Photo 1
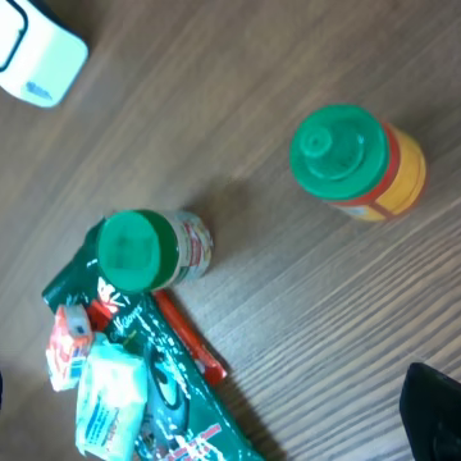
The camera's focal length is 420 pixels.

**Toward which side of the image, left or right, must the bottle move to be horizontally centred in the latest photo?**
left

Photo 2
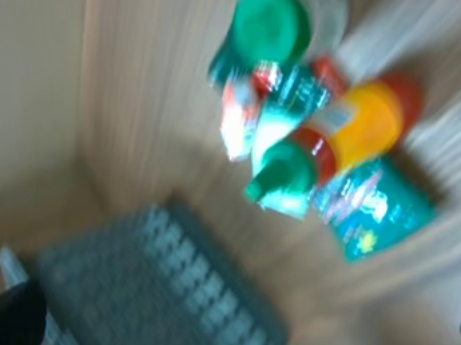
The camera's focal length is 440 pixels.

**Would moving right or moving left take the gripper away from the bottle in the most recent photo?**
left

